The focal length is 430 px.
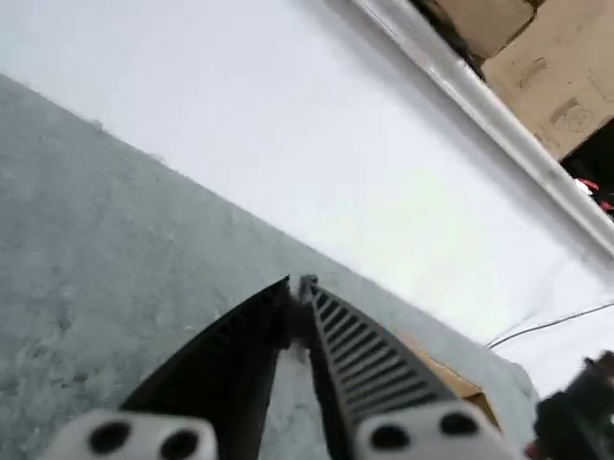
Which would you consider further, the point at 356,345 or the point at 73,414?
the point at 73,414

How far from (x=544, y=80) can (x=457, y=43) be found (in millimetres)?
167

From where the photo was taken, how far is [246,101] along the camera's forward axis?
431 millimetres

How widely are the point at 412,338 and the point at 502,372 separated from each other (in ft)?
0.765

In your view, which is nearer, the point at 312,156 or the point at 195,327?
the point at 195,327

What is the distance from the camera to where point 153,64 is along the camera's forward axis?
39.9cm

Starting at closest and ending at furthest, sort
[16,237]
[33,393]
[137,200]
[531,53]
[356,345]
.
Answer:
[356,345], [33,393], [16,237], [137,200], [531,53]

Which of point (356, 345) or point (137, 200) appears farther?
point (137, 200)

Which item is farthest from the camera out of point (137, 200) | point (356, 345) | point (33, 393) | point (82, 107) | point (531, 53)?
point (531, 53)

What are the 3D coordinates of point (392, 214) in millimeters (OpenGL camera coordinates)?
(107, 20, -540)

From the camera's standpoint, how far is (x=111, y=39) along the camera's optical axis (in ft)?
1.254

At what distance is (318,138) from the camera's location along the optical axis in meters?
0.466

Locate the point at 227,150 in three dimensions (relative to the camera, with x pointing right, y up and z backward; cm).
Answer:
(-8.4, 8.4, -45.7)

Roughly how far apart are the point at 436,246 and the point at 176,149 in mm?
354

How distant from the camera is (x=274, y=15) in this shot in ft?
1.288

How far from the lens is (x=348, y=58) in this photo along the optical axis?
0.424m

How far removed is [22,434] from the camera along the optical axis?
0.191m

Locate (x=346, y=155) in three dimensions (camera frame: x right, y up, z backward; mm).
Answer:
(44, 84, -483)

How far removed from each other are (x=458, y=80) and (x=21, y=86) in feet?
1.323

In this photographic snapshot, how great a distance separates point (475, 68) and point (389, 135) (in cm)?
10.6

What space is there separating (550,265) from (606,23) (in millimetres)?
332

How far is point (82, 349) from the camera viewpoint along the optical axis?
0.240 metres

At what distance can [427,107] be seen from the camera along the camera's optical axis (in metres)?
0.466
